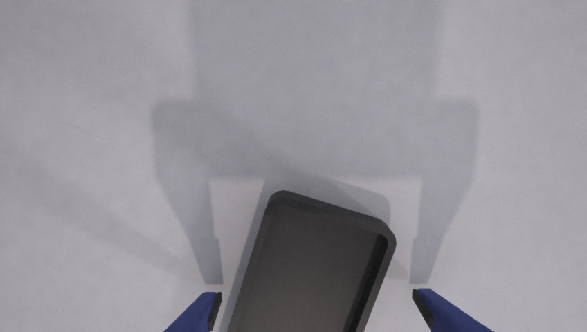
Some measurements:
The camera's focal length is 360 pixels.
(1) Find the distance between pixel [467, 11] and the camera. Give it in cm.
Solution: 14 centimeters
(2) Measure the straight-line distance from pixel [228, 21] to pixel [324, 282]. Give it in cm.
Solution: 11 centimeters
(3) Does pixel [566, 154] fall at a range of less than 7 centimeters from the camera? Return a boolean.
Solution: false
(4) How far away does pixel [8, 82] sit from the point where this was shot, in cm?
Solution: 15 centimeters
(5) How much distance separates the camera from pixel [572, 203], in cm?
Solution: 15 centimeters
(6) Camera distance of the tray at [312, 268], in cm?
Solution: 16 centimeters
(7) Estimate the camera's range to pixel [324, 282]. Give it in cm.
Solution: 16 centimeters
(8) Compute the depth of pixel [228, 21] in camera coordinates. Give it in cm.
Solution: 14 centimeters
